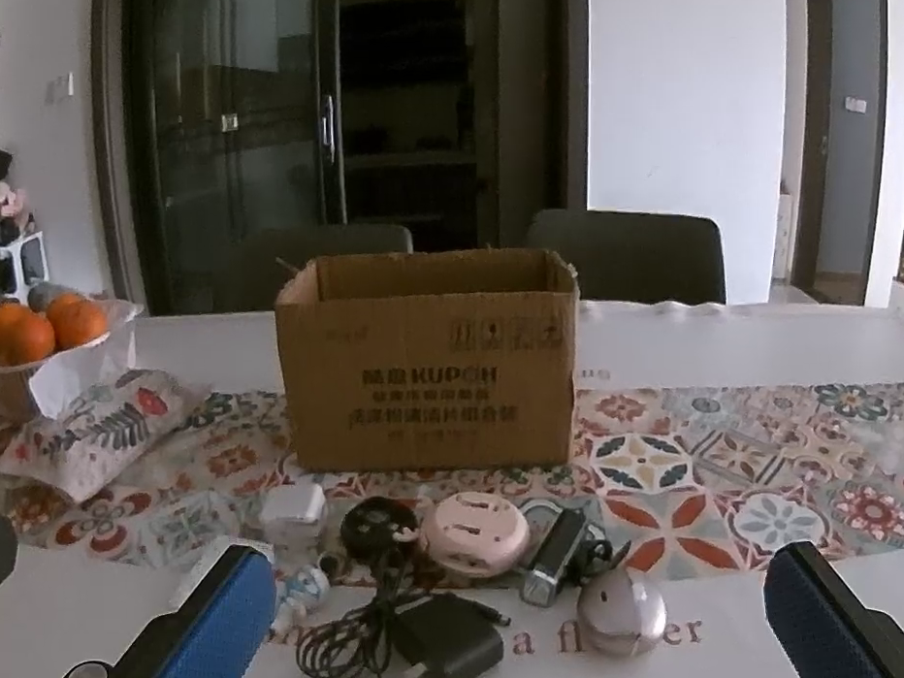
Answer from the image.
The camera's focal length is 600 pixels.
[request] Which sits closer to the frame's left border: the silver mouse seen at (621,613) or the white cube plug seen at (292,511)?
1) the silver mouse
2) the white cube plug
[reply] 2) the white cube plug
[request] If this photo were rotated 180 degrees, which side would the silver mouse seen at (621,613) be on, left or right?
1) left
2) right
[reply] 1) left
[request] If the open cardboard box seen at (429,371) were used as a stand-in for the size of the pink round case seen at (473,531), would that underestimate or overestimate the size of the pink round case seen at (473,531)?
1) underestimate
2) overestimate
[reply] 2) overestimate
